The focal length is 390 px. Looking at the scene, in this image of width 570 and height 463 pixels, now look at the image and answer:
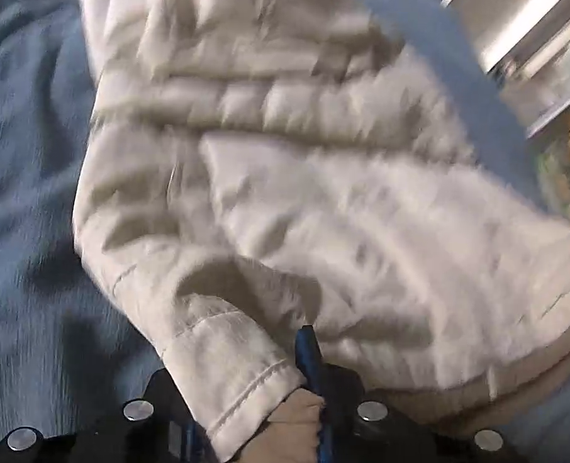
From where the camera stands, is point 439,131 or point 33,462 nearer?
point 33,462

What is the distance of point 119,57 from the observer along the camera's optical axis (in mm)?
320

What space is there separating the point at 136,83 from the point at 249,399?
30.4cm

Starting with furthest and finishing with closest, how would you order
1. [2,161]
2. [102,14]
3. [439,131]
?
[439,131] > [102,14] > [2,161]

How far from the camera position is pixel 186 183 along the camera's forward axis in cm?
29.4

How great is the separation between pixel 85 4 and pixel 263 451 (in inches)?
18.32

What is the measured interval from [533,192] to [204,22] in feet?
2.203

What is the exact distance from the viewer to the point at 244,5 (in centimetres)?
35.2

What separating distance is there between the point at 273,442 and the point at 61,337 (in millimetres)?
179

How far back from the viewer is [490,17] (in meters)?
1.975

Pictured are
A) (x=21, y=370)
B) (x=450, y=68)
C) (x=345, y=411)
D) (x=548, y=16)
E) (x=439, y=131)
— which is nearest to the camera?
(x=345, y=411)

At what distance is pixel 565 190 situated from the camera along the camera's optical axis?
61.78 inches

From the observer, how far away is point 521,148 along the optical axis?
0.713m

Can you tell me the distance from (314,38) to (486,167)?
419 mm

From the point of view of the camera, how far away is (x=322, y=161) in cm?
38.0

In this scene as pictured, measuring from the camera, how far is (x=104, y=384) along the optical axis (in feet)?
0.644

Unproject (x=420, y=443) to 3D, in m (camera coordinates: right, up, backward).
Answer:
(0.028, -0.042, -0.066)

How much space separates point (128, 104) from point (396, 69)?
41.2cm

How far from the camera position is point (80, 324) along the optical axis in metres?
0.207

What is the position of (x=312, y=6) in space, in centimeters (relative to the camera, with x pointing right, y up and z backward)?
(3.9, 27.7, -41.9)

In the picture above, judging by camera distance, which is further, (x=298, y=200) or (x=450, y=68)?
(x=450, y=68)

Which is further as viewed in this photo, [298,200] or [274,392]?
[298,200]

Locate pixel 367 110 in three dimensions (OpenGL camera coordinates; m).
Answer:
(0.095, 0.137, -0.419)
